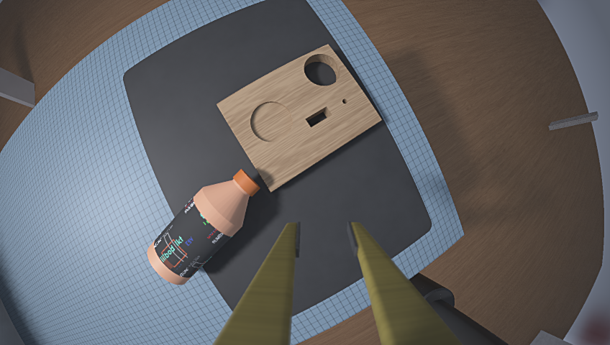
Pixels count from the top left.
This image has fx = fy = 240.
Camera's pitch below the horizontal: 82°
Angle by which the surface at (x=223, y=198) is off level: 32°
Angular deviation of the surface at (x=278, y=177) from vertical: 90°
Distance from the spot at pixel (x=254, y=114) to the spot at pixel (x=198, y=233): 15.0 cm
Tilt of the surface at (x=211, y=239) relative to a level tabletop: 35°
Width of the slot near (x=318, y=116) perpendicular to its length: 1.2 cm
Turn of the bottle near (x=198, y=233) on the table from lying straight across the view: 45°
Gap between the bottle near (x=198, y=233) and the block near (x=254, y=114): 0.8 cm
